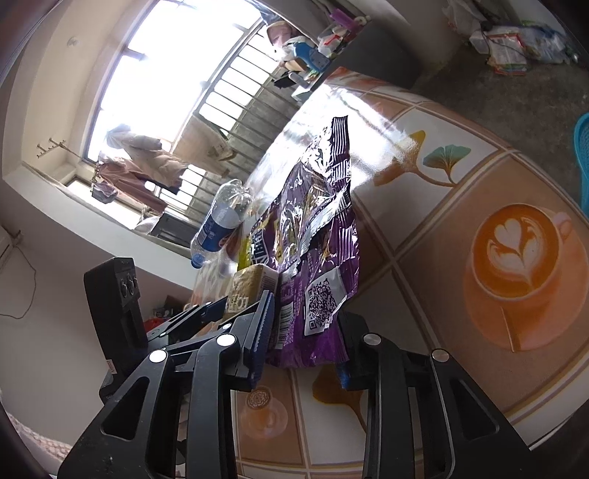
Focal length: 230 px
the point at x=220, y=264 z-depth: 17.6 in
the gold packet at x=250, y=284 to the point at x=400, y=210 straight line: 5.3 in
the gold packet at x=250, y=284 camera depth: 7.6 in
distance camera to the point at x=327, y=176: 5.4 in
est. distance the point at x=220, y=264 to the point at x=231, y=127: 84.6 in
est. distance the point at x=426, y=264 to the point at x=346, y=51: 43.5 in
estimated depth of the point at x=257, y=70: 69.1 in
